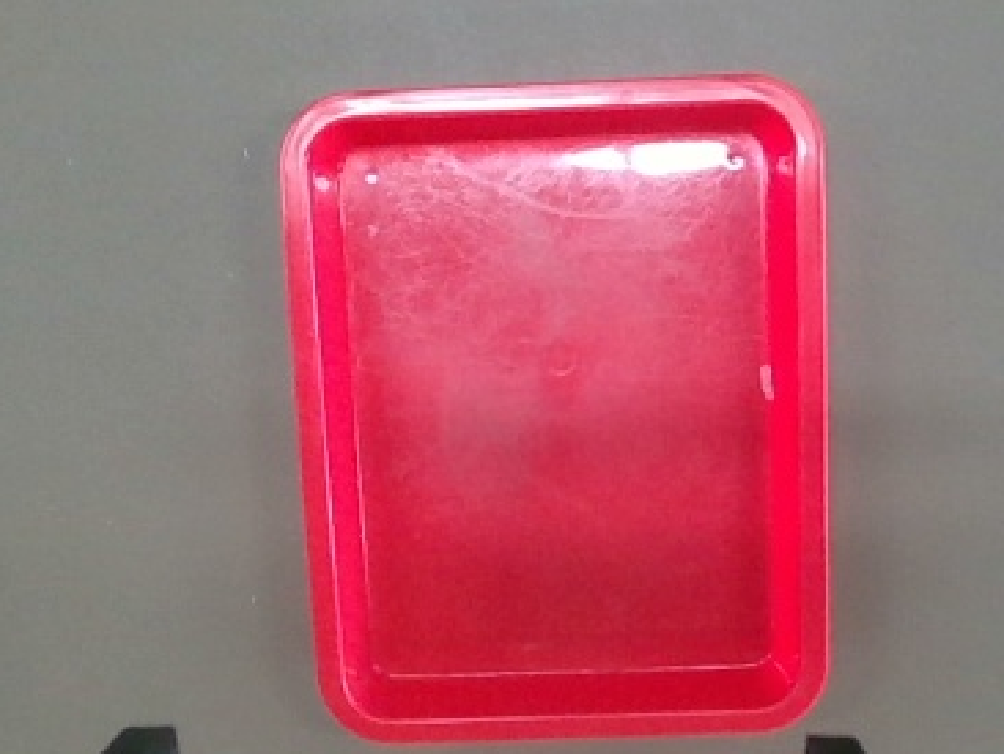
[request] will need to grip the plain red tray, how wide is it
a. 26.5 centimetres
b. 14.5 centimetres
[reply] a. 26.5 centimetres
